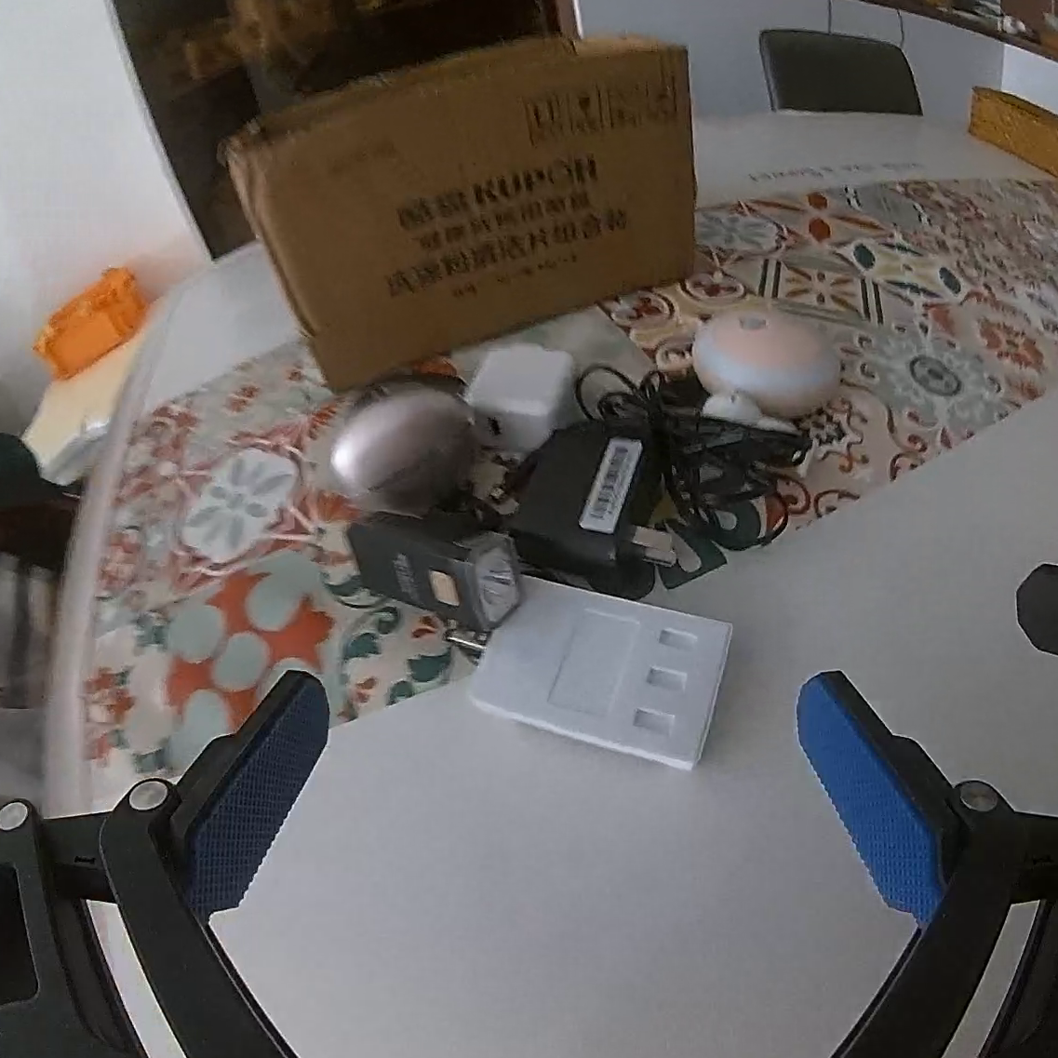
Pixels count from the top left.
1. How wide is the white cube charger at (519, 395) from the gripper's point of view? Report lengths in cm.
Approximately 5 centimeters.
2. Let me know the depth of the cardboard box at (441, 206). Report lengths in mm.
The cardboard box at (441, 206) sits about 237 millimeters away.
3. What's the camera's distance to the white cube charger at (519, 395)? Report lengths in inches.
Close to 9 inches.
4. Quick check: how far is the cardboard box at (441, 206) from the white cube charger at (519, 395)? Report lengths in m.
Close to 0.10 meters.
